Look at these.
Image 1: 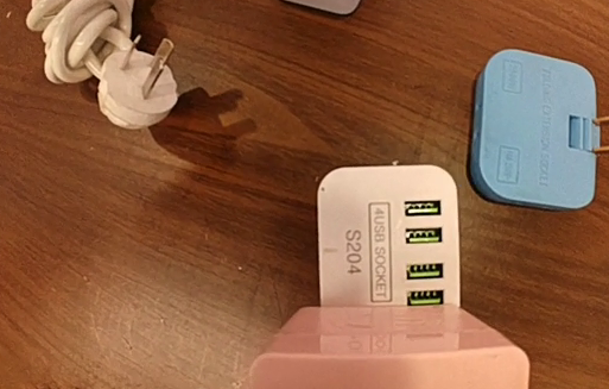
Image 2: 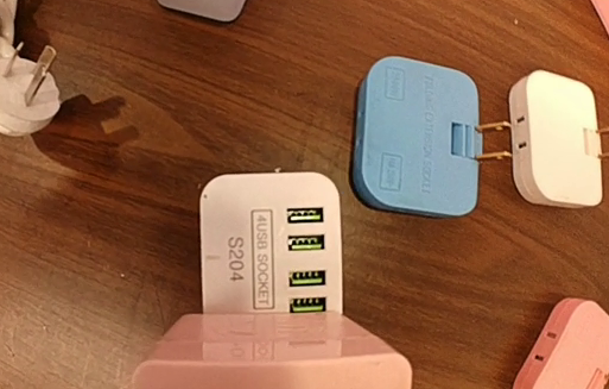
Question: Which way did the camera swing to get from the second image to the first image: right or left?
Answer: Left

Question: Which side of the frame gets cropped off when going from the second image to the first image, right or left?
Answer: Right

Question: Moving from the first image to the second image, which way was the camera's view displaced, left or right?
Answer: Right

